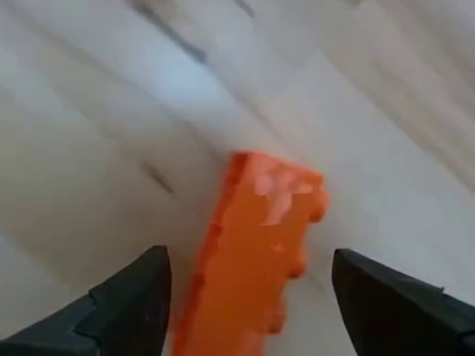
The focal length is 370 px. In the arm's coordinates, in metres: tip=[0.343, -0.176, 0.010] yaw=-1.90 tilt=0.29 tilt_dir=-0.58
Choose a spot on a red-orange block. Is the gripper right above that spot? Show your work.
Red-orange block: pixel (249, 282)
Where the gripper would land: (257, 262)
Offset right in the picture: about -0.004 m
Offset up in the picture: about -0.001 m
Picture right, in the arm's axes = (cos(yaw), sin(yaw)) = (cos(-1.90), sin(-1.90)) = (-0.323, -0.946)
Picture up, in the arm's axes = (-sin(yaw), cos(yaw)) = (0.946, -0.323)
Move = offset right * picture right + offset up * picture up = -0.004 * (-0.323, -0.946) + (-0.001) * (0.946, -0.323) = (0.000, 0.004) m
New position = tip + move = (0.343, -0.176) + (0.000, 0.004) = (0.343, -0.172) m
Distance to move = sqrt(0.000^2 + 0.004^2) = 0.004 m
Lined up (within 0.02 m)? 0.004 < 0.02, so yes
